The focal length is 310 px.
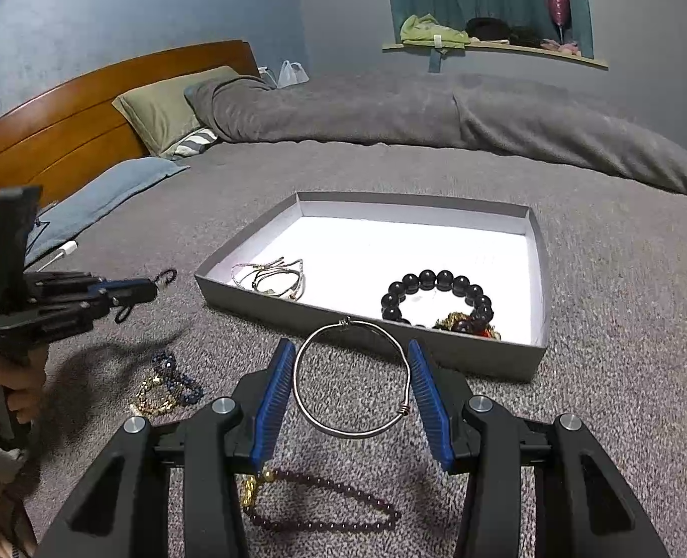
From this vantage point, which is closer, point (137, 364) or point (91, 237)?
point (137, 364)

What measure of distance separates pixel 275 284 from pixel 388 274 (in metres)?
0.11

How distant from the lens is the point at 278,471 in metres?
0.14

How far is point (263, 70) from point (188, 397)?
2.10 meters

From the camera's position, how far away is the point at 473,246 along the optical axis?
0.29 m

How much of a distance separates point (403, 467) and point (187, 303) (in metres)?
0.26

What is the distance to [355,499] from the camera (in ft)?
0.42

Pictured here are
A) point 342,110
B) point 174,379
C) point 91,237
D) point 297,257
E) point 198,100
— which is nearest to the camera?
point 174,379

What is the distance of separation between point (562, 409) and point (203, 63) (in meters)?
1.92

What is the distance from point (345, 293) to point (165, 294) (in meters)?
0.21

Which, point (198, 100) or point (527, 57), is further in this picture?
point (527, 57)

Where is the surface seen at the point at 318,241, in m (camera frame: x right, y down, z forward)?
(-0.029, -0.043, 0.352)

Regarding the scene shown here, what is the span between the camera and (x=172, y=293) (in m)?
0.32

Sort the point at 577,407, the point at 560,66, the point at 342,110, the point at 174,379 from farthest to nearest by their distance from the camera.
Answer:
the point at 560,66, the point at 342,110, the point at 174,379, the point at 577,407

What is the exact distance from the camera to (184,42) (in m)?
1.18

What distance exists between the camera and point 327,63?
203.7 cm

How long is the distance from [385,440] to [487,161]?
529mm

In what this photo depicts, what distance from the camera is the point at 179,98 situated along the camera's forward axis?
40.81 inches

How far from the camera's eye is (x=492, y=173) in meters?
0.46

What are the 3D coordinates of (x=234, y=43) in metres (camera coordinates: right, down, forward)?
(-0.681, -1.444, 1.406)

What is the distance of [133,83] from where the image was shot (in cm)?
98.1

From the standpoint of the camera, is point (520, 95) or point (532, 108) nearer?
point (532, 108)

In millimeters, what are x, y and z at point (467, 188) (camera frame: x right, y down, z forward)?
(184, -133, 419)
